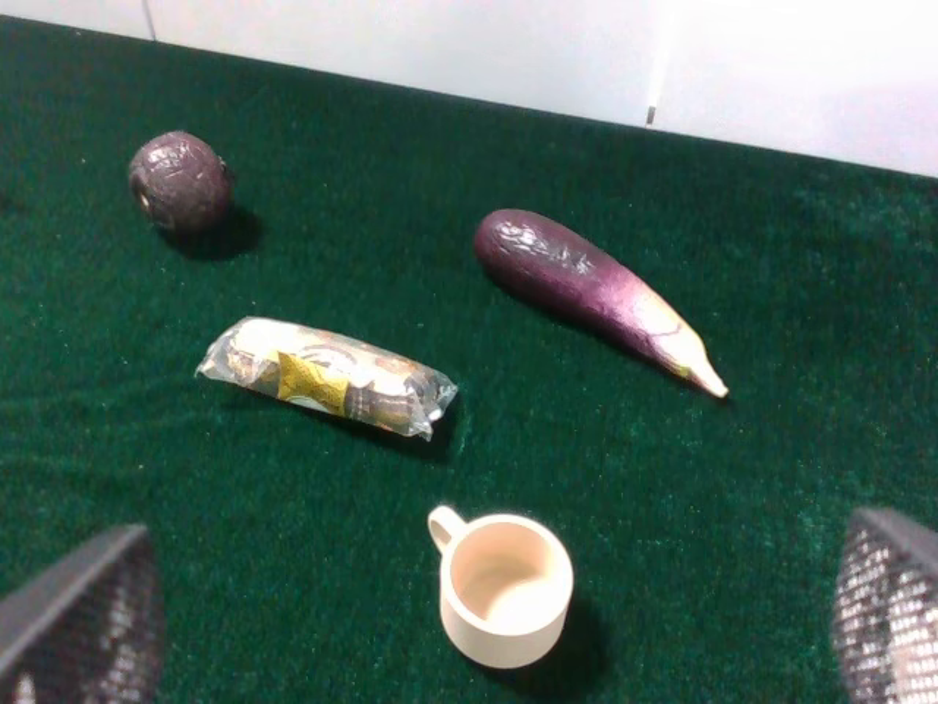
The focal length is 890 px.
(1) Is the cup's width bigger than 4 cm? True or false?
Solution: True.
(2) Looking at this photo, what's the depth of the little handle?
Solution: About 39.4 cm.
